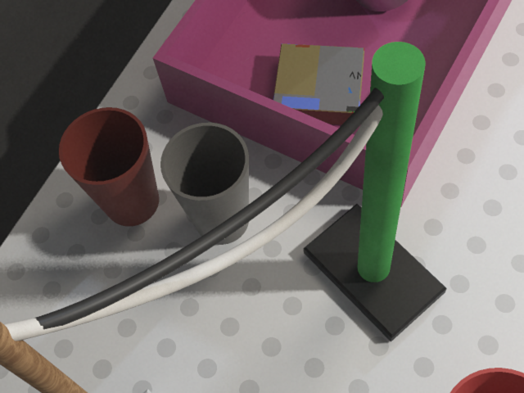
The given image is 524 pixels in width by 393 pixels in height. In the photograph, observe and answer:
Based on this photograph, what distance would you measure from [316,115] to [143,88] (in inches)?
7.33

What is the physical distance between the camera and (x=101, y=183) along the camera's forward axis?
64.1 centimetres

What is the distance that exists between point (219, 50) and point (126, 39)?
0.289 m

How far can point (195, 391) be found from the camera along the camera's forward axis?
66.6 cm

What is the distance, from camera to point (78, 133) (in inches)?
26.73

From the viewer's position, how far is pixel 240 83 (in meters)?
0.801

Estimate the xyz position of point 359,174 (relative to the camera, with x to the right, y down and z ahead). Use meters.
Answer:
(0.089, -0.020, 0.716)

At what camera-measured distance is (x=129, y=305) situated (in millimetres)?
392

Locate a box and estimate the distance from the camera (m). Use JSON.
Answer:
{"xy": [320, 80], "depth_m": 0.764}

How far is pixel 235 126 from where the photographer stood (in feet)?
2.514

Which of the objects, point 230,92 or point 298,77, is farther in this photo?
point 298,77

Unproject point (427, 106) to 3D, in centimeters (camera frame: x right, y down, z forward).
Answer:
(16.3, -8.8, 77.0)

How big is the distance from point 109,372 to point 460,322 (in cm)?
30.6

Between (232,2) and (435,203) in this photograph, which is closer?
(435,203)

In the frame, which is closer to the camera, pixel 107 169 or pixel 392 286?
pixel 392 286

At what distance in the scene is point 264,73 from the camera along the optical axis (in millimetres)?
804

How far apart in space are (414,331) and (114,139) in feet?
1.032

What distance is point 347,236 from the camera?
0.702 m
